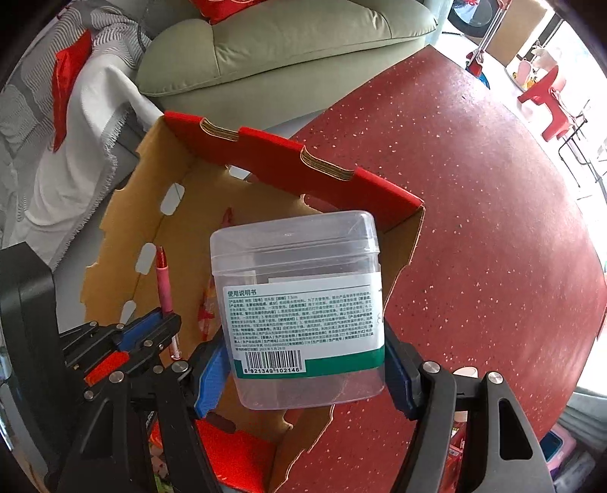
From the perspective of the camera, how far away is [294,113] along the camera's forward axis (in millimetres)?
667

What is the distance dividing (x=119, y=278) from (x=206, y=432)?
0.617 ft

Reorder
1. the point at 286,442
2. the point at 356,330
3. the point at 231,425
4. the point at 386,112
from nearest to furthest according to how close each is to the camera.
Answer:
the point at 356,330 < the point at 286,442 < the point at 231,425 < the point at 386,112

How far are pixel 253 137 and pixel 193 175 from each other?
0.128m

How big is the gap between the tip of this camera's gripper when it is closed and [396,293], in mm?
131

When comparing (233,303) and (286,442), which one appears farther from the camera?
(286,442)

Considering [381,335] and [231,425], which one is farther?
[231,425]

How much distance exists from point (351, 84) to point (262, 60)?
12.56 inches

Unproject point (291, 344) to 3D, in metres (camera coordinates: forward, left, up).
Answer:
(0.089, 0.005, -0.034)

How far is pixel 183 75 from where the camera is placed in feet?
1.280

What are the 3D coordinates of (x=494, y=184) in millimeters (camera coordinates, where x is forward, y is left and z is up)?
(229, -257, 101)

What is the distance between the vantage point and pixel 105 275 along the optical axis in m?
0.172

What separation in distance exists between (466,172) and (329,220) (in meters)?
0.260

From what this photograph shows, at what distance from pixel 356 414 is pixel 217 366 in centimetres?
19.9

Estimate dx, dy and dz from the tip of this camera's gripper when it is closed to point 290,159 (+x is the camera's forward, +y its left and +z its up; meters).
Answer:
(0.032, 0.012, 0.109)

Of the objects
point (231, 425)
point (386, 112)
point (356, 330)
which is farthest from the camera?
point (386, 112)

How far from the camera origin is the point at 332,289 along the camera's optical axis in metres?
0.089

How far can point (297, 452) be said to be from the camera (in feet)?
0.453

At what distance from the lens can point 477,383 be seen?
6.4 cm

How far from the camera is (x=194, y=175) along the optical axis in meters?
0.238

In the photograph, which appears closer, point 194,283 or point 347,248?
point 347,248

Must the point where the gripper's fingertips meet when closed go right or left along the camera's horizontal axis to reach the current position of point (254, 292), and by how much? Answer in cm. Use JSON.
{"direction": "left", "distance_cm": 2.1}

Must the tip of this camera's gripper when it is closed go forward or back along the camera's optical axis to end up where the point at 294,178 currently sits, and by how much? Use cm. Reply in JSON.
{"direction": "forward", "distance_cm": 6.1}

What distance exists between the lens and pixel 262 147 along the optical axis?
159 mm

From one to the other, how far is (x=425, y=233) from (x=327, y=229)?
0.597ft

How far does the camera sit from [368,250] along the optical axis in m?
0.091

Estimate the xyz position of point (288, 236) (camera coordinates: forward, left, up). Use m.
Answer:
(0.091, 0.006, 0.009)
